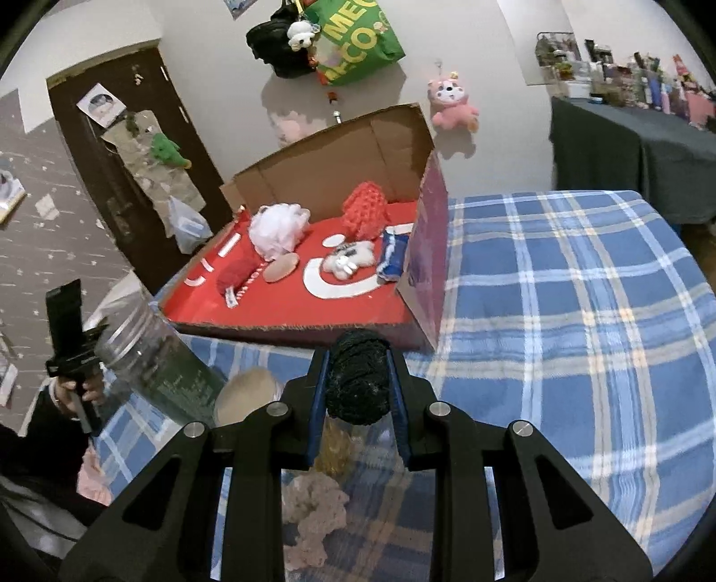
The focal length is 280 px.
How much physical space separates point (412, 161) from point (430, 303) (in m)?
0.240

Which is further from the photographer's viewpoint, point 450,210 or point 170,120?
point 170,120

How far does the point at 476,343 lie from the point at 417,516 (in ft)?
0.392

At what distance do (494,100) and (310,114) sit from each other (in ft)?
2.720

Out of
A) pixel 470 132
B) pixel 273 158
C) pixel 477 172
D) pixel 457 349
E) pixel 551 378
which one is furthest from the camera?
pixel 477 172

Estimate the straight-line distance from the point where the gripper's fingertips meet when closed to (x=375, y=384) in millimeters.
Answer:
28

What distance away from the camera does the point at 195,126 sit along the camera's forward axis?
1320 mm

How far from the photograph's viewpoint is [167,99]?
110.5cm

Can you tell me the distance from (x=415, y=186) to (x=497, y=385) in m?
0.295

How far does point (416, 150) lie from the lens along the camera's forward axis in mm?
327

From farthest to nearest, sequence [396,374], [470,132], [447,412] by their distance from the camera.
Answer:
[470,132] > [396,374] > [447,412]

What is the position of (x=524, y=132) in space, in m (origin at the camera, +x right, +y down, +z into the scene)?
(0.691, -0.627, 0.849)

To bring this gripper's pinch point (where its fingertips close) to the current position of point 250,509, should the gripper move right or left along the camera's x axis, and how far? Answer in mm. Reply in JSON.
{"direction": "left", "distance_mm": 23}

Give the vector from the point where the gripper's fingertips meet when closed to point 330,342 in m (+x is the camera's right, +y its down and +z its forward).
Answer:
(-0.020, 0.006, 0.075)

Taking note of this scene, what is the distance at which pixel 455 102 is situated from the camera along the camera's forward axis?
815 millimetres

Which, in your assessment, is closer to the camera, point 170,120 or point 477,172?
point 477,172

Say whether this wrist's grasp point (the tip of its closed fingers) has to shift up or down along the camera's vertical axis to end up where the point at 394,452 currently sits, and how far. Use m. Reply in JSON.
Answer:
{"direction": "down", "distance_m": 0.061}

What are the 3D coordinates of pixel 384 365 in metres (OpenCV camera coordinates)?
(0.011, 0.032, 0.107)

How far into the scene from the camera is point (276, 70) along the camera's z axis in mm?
878

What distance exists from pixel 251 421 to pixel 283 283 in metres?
0.278

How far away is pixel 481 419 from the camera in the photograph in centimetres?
13.4

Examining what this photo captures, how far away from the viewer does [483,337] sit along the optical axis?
0.579 ft

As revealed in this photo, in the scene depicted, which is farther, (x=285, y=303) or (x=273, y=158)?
(x=273, y=158)

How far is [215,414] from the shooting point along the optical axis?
112mm

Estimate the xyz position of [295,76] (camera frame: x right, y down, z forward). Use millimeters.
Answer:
(-259, -898, 919)

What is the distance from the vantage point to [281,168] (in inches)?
16.11

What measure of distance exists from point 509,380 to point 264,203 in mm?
465
